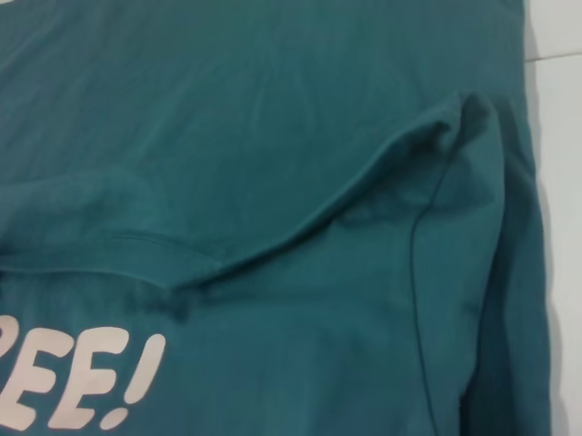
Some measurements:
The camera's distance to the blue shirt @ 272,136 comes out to 33.1cm.
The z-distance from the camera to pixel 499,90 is 28.7cm.
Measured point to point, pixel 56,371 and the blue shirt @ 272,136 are 17.7cm apart.
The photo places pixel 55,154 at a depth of 40.1cm.
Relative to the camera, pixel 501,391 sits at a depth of 21.3cm.
